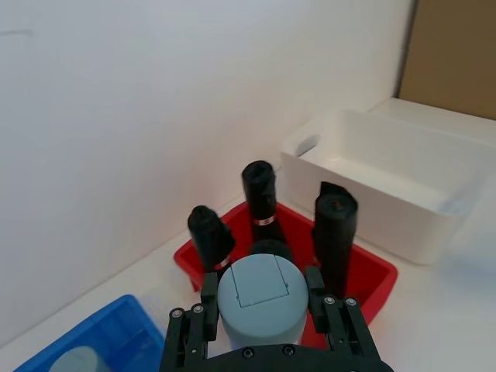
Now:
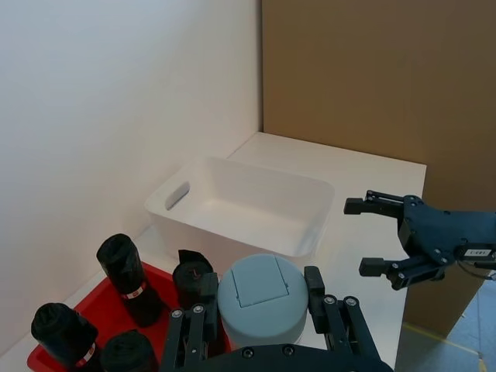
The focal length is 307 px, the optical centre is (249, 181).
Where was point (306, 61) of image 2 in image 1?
[474, 11]
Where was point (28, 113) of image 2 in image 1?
[196, 40]
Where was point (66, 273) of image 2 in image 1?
[201, 197]
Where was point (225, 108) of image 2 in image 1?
[364, 64]
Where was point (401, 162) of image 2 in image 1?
out of view
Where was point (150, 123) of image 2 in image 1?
[291, 68]
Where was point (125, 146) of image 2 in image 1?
[266, 87]
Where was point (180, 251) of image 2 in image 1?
[323, 183]
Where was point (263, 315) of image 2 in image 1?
moved
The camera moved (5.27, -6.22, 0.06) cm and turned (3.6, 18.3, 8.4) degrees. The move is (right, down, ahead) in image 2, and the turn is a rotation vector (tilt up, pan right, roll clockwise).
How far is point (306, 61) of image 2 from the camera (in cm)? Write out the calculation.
Match in image 1: (474, 11)
Lens distortion: small
Without the rotation = (474, 11) rotated by (-3.6, -18.3, -8.4) degrees = (324, 38)
Parallax in y = 38 - 61 = -23 px
Pixels from centre = 38 - 181 = -143 px
Depth = (focal length · move down - pixels from centre · move ahead) / parallax = (307 · (-6.22) - (-143) · 0.06) / (-23) = (-1909.54 - (-8.58)) / (-23) = -1900.96 / (-23) = 82.7 cm
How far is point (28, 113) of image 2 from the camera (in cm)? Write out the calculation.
Match in image 1: (196, 40)
Lens distortion: small
Without the rotation = (196, 40) rotated by (-3.6, -18.3, -8.4) degrees = (67, 64)
Parallax in y = 64 - 113 = -49 px
Pixels from centre = 64 - 181 = -117 px
Depth = (focal length · move down - pixels from centre · move ahead) / parallax = (307 · (-6.22) - (-117) · 0.06) / (-49) = (-1909.54 - (-7.02)) / (-49) = -1902.52 / (-49) = 38.8 cm
